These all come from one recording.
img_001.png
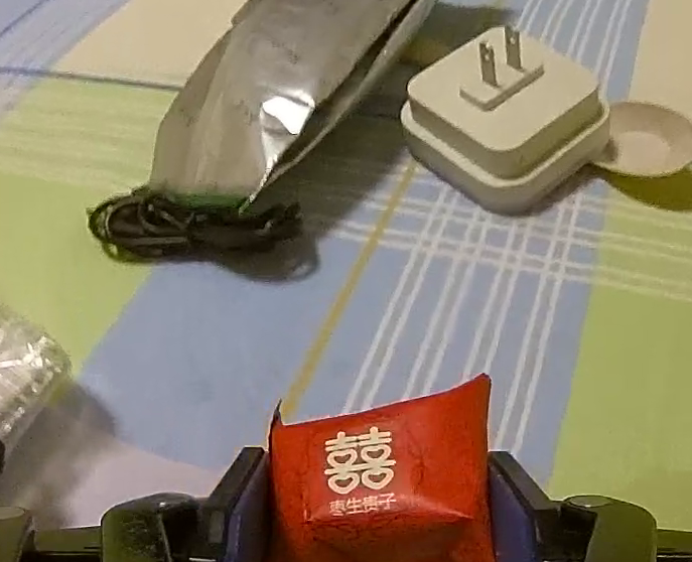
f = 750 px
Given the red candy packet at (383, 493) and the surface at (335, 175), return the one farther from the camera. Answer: The surface at (335, 175)
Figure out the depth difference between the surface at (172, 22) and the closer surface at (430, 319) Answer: 6.3 in
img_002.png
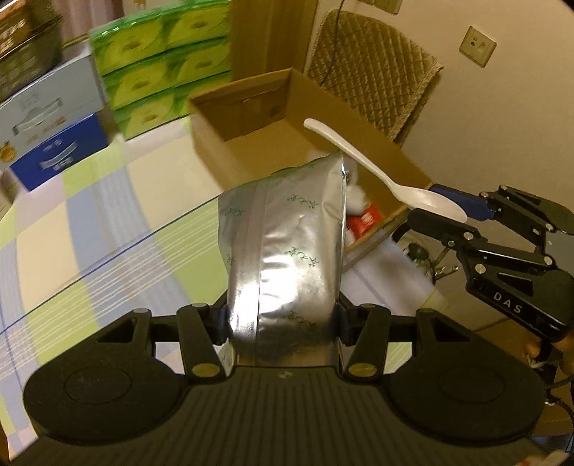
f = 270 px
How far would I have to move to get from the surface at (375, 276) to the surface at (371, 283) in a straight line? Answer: 0.5 in
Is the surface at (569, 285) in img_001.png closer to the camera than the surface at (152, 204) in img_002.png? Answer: Yes
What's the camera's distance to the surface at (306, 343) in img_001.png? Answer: 8.9 in
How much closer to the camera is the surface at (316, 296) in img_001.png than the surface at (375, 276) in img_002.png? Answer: 5.8 in
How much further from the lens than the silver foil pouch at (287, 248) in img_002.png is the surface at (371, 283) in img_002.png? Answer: 9.9 in
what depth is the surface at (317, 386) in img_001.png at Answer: 8.5 in
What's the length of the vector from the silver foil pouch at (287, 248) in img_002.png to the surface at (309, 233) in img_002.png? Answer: 0.5 in
